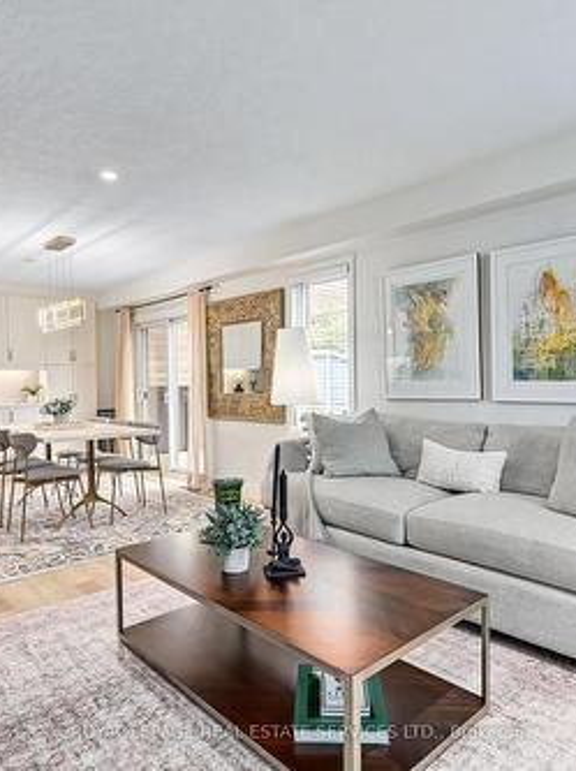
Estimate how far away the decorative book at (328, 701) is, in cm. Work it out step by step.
Edge pixels: (293, 707), (386, 707)
Actual size: about 29.6 cm
Apparent size = 386 - 293 = 93 px
Focal length: about 550 px
Depth = focal length * actual size / apparent size = 550 * 29.6 / 93 = 175.1 cm
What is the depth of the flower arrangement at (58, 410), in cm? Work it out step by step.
Edge pixels: (42, 407), (74, 407)
Actual size: about 32.3 cm
Apparent size = 74 - 42 = 32 px
Depth = focal length * actual size / apparent size = 550 * 32.3 / 32 = 555.2 cm
